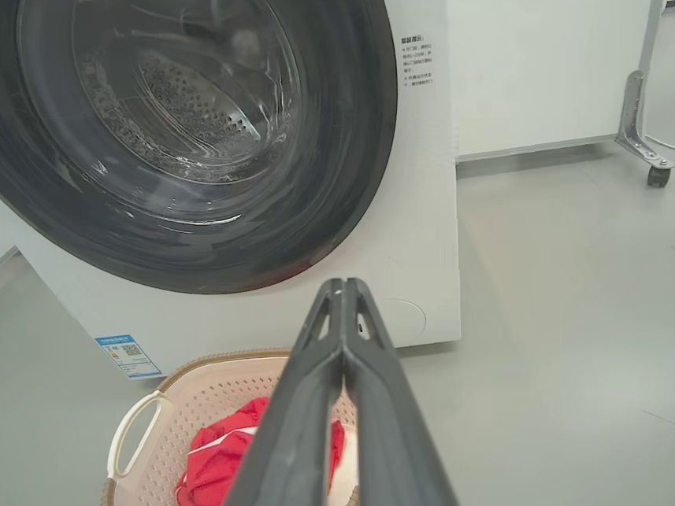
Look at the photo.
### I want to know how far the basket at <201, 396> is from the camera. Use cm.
55.3cm

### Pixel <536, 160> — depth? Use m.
1.180m

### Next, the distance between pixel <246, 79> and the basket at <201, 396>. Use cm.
42.3cm

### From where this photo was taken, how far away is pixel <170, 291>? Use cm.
54.4cm

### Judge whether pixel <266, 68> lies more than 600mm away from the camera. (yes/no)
no

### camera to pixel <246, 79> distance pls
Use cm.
46.2cm

